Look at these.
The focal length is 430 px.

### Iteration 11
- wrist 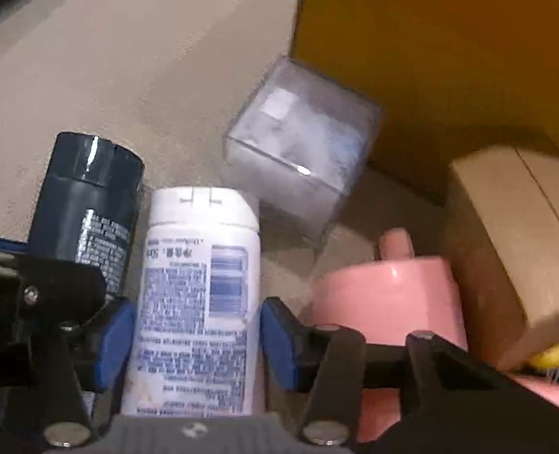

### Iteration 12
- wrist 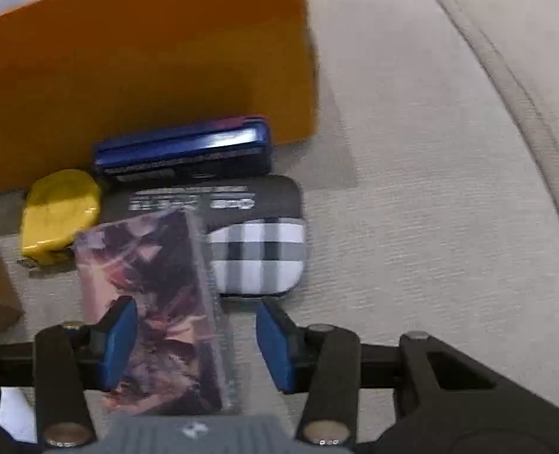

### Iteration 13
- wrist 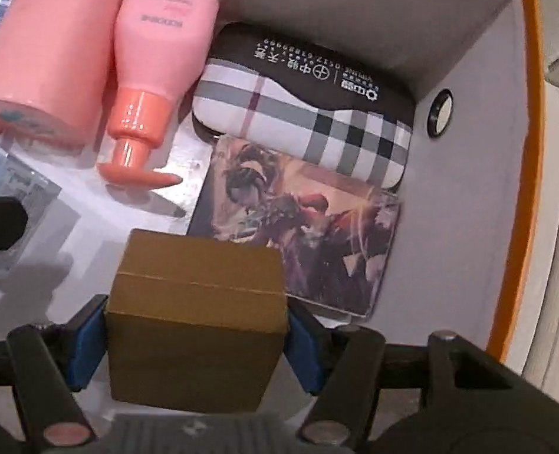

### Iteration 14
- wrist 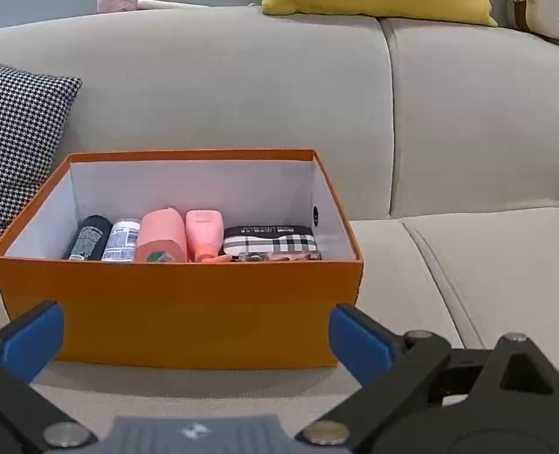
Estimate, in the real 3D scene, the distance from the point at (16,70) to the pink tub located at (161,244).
13.0 inches
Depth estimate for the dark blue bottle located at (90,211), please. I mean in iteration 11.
5.3 inches
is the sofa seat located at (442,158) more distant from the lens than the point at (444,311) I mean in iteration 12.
yes
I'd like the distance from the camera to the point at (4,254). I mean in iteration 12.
8.7 inches
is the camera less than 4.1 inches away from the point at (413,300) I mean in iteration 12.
no
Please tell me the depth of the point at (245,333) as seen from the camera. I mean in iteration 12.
7.2 inches
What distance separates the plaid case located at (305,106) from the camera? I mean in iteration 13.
7.9 inches
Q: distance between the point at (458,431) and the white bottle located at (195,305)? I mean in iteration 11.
3.2 inches
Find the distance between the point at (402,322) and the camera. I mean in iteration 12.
7.1 inches
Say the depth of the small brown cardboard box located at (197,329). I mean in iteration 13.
4.5 inches
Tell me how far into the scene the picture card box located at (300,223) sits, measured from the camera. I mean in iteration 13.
7.8 inches
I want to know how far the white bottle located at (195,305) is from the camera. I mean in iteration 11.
4.8 inches
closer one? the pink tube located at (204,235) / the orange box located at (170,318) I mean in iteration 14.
the orange box
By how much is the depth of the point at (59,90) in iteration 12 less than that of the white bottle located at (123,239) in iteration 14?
12.4 inches
